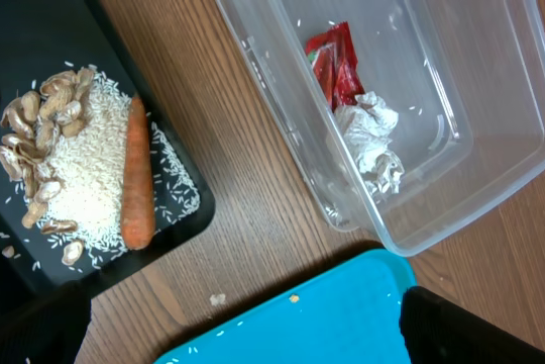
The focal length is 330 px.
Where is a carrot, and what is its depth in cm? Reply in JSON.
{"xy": [138, 215], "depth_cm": 26.3}
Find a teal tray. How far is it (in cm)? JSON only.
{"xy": [338, 328], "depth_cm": 35.5}
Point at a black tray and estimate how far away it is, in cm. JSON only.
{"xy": [10, 39], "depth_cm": 25.4}
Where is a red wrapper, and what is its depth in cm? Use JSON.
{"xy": [329, 47], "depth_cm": 29.0}
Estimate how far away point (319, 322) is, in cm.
34.8
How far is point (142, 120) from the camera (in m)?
0.273
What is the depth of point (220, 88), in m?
0.298
